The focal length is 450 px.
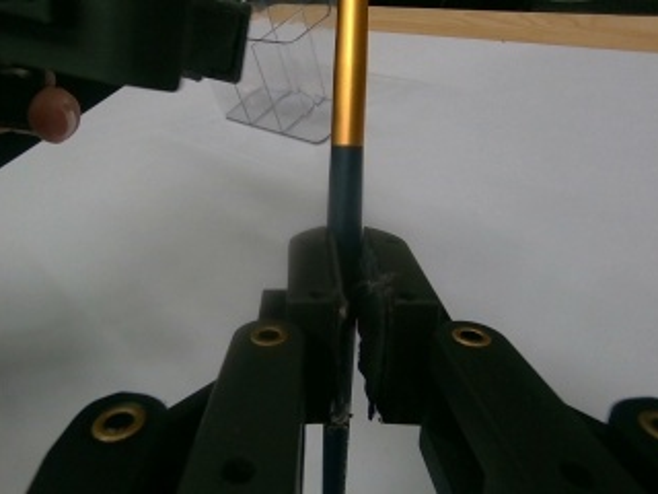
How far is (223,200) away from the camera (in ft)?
1.117

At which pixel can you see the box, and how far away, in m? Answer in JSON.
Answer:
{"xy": [293, 87], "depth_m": 0.338}

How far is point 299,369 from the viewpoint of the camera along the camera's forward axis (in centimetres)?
6.3

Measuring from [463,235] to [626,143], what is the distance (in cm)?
12.1

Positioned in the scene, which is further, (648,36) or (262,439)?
(648,36)

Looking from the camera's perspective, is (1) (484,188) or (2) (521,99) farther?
(2) (521,99)

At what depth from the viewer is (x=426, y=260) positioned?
26.0 cm

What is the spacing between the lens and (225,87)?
1.282 feet

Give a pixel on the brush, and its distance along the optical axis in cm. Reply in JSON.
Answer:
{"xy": [350, 93], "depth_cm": 8.2}

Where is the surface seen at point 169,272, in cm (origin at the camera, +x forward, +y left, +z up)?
(30.1, 11.0, -1.8)

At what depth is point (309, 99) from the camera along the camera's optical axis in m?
0.363

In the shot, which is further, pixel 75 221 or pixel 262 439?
pixel 75 221

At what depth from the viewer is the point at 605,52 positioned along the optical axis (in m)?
0.353

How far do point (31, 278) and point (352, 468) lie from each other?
28.7cm

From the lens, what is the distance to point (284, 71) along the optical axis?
321mm

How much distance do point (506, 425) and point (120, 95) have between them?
1.900ft

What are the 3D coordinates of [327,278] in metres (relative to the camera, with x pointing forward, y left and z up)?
(0.076, 0.000, -0.005)

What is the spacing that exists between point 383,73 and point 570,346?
29.4 cm

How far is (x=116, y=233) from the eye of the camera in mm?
345
